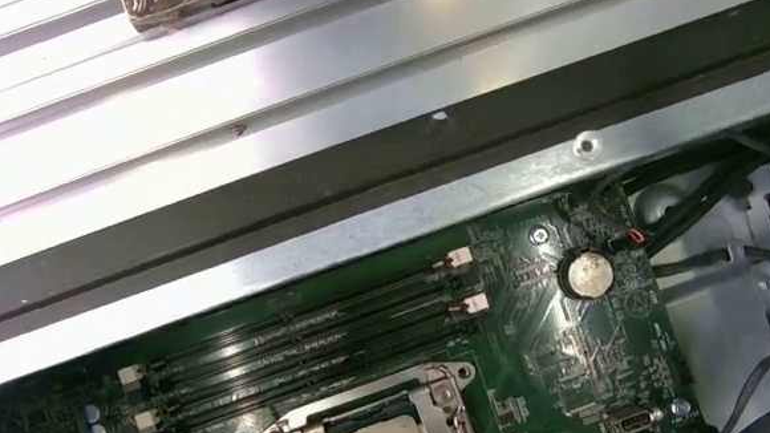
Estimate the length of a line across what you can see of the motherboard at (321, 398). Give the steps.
True span ≈ 31.3 cm
Opposite edges: (0, 399), (693, 398)
Span in the image = √((693 − 0)² + (399 − 398)²) = 693 px
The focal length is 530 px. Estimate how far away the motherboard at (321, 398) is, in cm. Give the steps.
Distance = focal length × true span ÷ span in the image = 530 × 31.3 ÷ 693 = 23.9 cm
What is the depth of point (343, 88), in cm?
26.1
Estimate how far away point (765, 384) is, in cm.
25.0
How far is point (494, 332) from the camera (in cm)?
23.6
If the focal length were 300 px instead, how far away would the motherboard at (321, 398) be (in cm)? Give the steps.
Distance = focal length × true span ÷ span in the image = 300 × 31.3 ÷ 693 = 13.5 cm
